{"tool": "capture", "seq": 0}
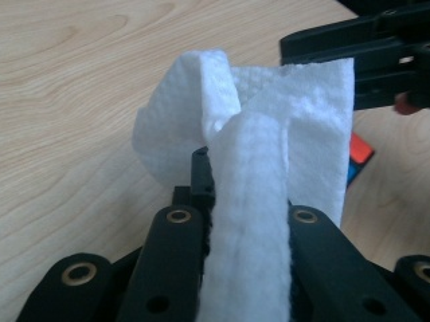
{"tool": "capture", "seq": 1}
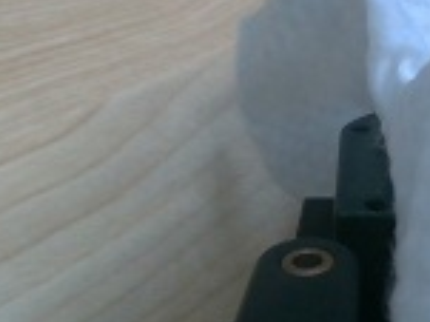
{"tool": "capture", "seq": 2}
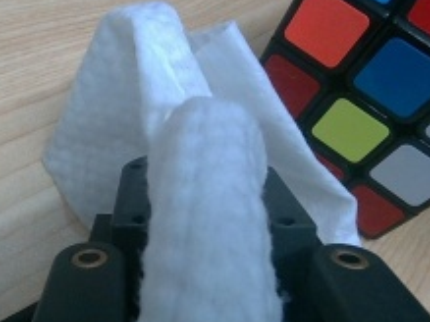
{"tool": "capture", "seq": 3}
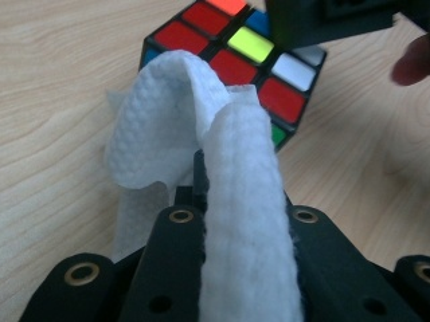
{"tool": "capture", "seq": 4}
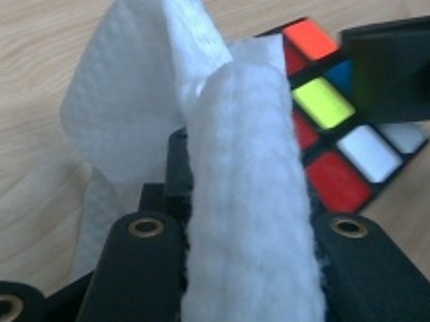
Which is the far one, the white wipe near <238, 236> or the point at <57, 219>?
the point at <57, 219>
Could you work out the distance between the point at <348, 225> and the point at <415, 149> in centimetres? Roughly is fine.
about 6 cm
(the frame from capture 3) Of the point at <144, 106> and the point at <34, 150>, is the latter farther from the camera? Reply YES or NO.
YES
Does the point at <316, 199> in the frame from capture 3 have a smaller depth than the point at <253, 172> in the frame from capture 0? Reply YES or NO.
NO
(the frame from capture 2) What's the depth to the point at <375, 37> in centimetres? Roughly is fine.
about 10 cm
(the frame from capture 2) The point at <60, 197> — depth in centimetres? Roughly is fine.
about 10 cm
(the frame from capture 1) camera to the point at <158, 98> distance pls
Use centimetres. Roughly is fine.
about 15 cm
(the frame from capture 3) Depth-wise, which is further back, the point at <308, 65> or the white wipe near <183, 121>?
the point at <308, 65>
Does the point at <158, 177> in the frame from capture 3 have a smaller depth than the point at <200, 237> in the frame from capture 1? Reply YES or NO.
YES
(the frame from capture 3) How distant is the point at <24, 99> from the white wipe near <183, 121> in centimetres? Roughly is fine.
about 9 cm
